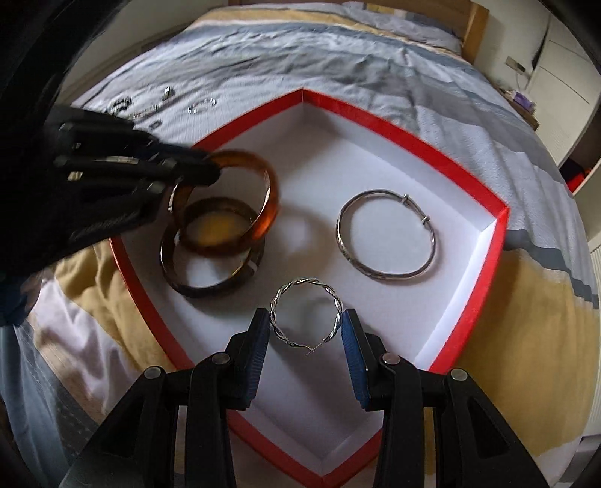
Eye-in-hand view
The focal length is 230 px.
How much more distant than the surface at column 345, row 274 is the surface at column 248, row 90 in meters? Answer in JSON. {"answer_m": 0.107}
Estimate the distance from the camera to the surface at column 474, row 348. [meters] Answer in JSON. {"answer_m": 0.106}
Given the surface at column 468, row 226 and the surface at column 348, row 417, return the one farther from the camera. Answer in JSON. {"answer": "surface at column 468, row 226"}
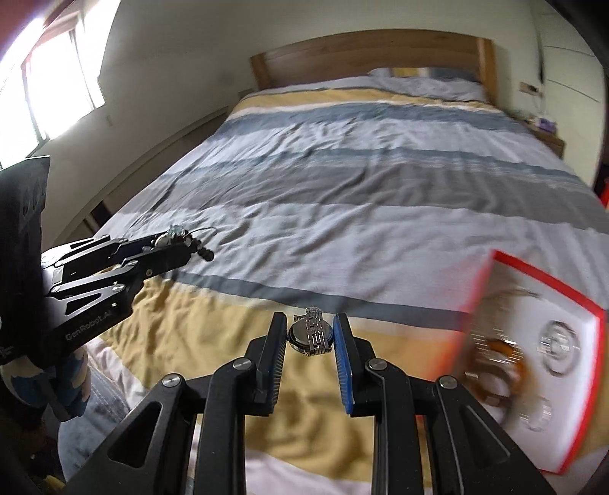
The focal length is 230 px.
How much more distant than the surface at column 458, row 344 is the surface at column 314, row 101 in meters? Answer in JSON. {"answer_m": 0.919}
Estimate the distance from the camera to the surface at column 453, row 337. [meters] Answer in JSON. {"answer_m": 0.199}
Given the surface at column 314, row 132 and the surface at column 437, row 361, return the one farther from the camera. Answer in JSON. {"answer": "surface at column 314, row 132"}
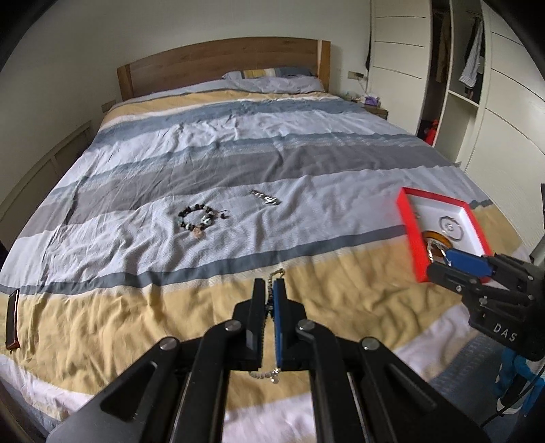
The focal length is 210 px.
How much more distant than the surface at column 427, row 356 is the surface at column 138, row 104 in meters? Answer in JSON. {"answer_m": 0.841}
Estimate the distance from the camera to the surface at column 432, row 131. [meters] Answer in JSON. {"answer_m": 1.148}
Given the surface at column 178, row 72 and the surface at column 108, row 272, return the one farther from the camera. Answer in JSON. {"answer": "surface at column 178, row 72"}
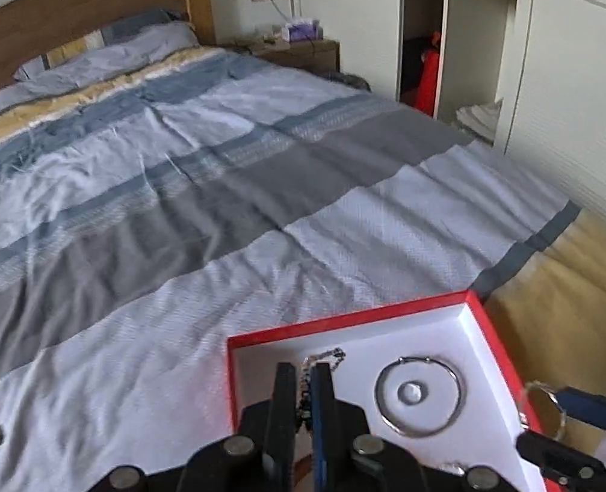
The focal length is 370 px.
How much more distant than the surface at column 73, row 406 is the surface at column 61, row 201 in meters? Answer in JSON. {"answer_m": 0.249}
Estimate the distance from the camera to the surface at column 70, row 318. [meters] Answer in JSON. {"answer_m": 0.325}
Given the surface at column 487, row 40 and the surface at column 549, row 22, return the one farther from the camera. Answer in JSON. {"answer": "surface at column 487, row 40"}
